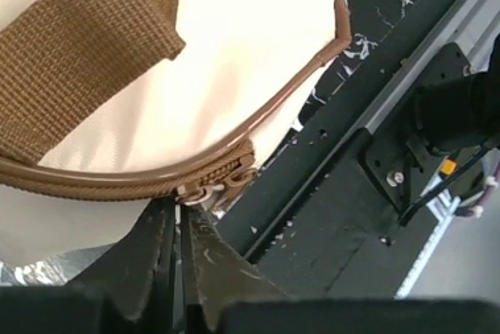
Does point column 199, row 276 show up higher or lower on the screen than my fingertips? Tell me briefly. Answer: Point column 199, row 276 is lower in the photo.
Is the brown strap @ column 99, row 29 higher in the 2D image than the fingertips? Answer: Yes.
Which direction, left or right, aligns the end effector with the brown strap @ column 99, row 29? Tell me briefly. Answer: Horizontally, the brown strap @ column 99, row 29 is offset from the gripper to the left.
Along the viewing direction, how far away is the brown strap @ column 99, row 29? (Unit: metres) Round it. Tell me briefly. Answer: From the viewpoint of this photo, the brown strap @ column 99, row 29 is 0.11 metres away.
